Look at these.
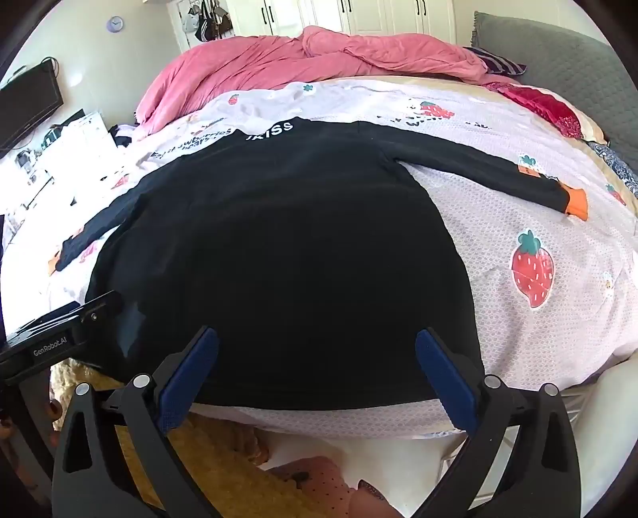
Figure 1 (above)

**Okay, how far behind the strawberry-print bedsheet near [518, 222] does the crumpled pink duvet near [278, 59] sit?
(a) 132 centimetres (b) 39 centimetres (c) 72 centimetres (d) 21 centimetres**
(c) 72 centimetres

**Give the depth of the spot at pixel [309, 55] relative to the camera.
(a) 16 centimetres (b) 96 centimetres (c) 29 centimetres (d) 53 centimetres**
(b) 96 centimetres

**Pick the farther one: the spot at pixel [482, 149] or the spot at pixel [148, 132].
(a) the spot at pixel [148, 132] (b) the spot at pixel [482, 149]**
(a) the spot at pixel [148, 132]

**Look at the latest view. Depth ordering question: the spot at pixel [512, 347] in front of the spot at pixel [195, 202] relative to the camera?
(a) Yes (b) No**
(a) Yes

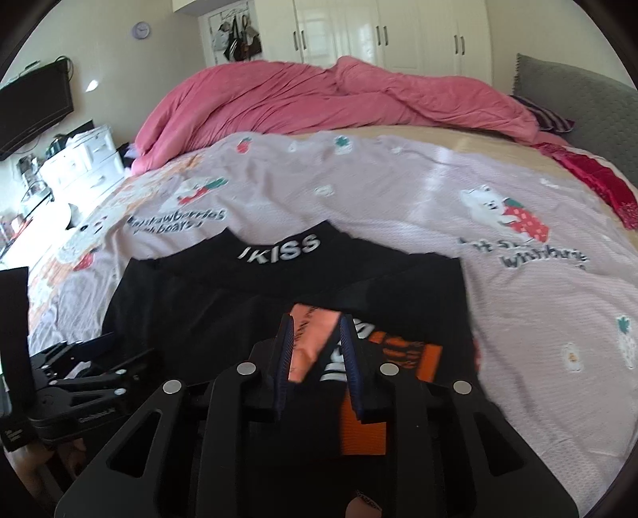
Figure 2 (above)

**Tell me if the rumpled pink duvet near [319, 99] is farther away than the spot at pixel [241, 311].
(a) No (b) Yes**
(b) Yes

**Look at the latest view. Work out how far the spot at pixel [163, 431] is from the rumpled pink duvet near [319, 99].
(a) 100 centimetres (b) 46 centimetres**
(a) 100 centimetres

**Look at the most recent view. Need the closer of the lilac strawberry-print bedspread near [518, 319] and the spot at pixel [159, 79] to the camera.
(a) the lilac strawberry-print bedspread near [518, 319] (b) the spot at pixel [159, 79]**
(a) the lilac strawberry-print bedspread near [518, 319]

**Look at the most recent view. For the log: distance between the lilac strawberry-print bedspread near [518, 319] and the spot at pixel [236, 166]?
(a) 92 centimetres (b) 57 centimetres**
(b) 57 centimetres

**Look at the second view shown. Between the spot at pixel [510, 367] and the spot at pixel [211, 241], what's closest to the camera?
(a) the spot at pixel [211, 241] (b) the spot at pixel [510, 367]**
(b) the spot at pixel [510, 367]

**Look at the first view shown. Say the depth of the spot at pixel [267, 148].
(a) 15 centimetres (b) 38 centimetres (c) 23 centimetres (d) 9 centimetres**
(b) 38 centimetres

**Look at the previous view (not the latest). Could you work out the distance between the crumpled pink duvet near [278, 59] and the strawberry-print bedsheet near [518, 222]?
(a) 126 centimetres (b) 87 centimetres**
(a) 126 centimetres

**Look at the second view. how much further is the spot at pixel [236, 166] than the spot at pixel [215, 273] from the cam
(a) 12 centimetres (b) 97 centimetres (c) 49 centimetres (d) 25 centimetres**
(d) 25 centimetres

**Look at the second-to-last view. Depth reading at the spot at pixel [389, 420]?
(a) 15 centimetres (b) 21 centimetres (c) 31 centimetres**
(a) 15 centimetres

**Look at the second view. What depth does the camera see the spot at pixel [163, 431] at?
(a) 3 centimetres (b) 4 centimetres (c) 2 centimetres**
(b) 4 centimetres

